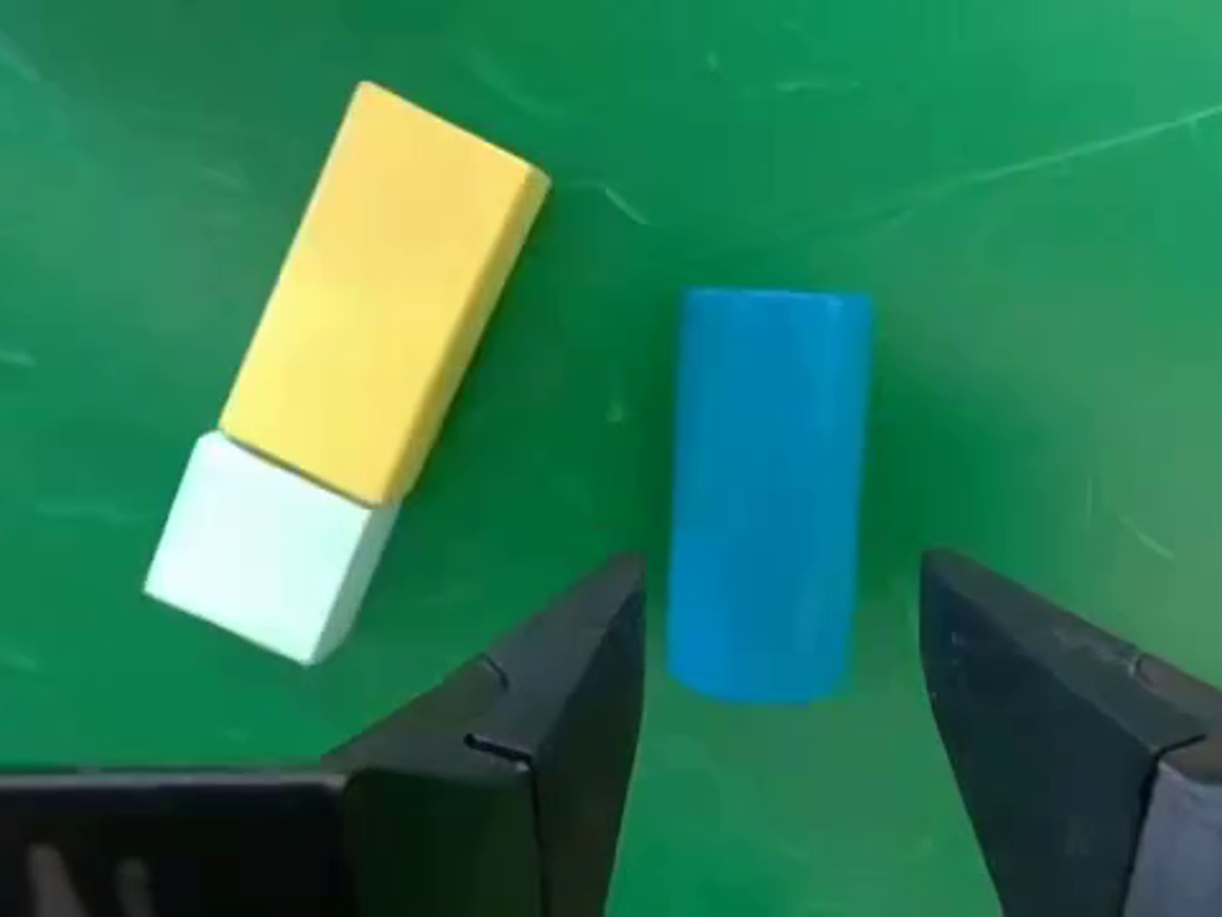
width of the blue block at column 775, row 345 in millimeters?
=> 29 millimetres
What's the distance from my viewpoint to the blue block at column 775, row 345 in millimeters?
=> 122 millimetres
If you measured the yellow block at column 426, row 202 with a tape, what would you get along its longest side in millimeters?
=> 61 millimetres
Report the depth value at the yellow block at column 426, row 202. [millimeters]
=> 133 millimetres
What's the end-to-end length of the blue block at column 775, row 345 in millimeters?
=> 62 millimetres
